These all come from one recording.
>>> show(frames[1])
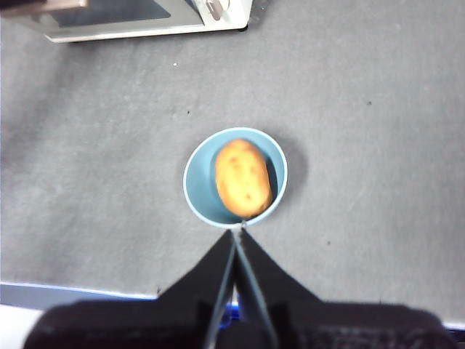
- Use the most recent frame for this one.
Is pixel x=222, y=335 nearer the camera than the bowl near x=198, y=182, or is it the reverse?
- pixel x=222, y=335
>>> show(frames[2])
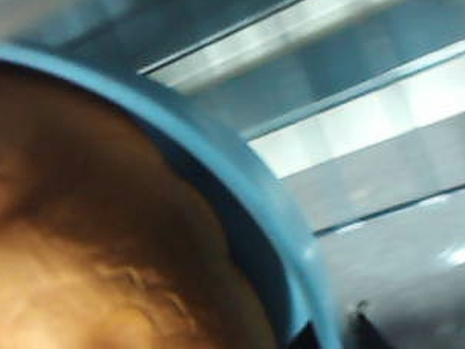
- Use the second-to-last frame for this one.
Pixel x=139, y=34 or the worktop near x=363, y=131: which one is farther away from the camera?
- pixel x=139, y=34
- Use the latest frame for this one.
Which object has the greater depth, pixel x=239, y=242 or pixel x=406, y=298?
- pixel x=406, y=298
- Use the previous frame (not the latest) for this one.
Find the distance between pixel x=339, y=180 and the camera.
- 39.1 cm
